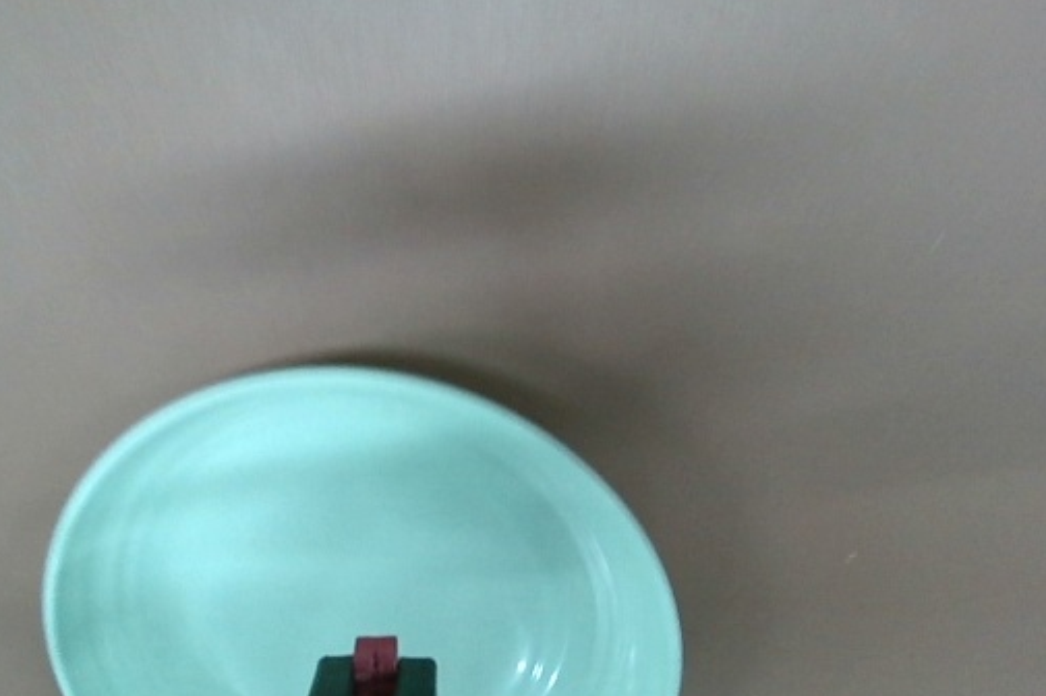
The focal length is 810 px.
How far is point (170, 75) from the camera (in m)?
0.215
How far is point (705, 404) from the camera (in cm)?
23.6
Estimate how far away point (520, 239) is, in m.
0.224
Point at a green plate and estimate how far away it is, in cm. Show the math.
Pixel: (291, 514)
Edges: (46, 583), (663, 572)
Span in the image = sqrt((663 - 46)**2 + (583 - 572)**2) = 617 px
True span ~ 18.5 cm
Distance = focal length * true span / span in the image = 810 * 18.5 / 617 = 24.3 cm
